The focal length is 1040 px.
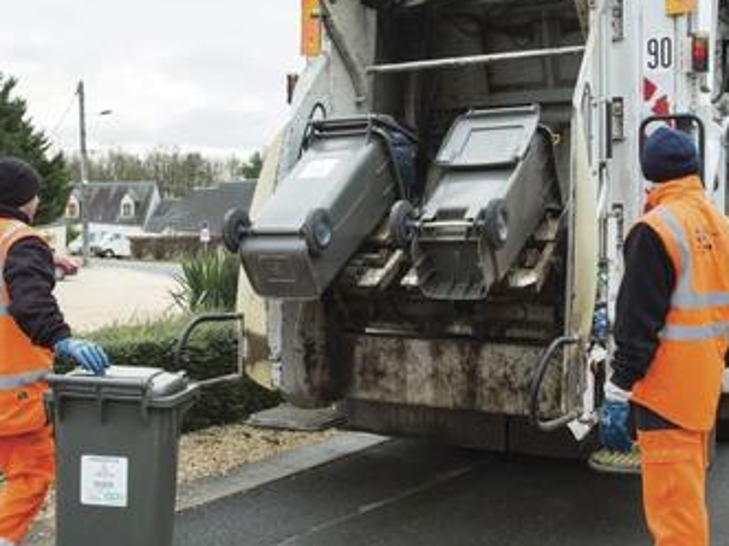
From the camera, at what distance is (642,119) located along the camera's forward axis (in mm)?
4665

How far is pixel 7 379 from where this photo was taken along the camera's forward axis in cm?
344

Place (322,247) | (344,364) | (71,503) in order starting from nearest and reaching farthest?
(71,503), (322,247), (344,364)

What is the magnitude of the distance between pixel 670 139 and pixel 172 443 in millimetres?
1970

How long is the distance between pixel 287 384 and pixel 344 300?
1.59 feet

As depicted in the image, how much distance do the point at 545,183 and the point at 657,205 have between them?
1.04m

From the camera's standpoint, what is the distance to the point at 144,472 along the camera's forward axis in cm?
307

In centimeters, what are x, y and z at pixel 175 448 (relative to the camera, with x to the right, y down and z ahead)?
(-58, 54, 315)

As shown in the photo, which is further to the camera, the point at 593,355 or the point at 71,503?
the point at 593,355

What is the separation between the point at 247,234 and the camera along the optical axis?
4163 millimetres

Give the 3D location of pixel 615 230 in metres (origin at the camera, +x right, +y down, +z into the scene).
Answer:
(1.09, -0.19, 4.54)

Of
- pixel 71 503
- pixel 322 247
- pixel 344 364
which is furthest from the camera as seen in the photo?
pixel 344 364

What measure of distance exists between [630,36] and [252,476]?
9.52 ft

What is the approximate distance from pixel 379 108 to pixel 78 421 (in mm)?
3180

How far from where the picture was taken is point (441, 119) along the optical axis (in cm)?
619

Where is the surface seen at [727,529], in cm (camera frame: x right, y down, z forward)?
(162, 114, 469)

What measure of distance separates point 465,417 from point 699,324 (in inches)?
70.3

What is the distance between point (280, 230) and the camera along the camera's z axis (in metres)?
4.10

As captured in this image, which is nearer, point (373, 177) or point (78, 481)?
point (78, 481)

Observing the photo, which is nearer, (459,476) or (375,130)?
(375,130)

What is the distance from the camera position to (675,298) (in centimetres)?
345

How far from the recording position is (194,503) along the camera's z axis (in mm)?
4968

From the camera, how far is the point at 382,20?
19.2 feet
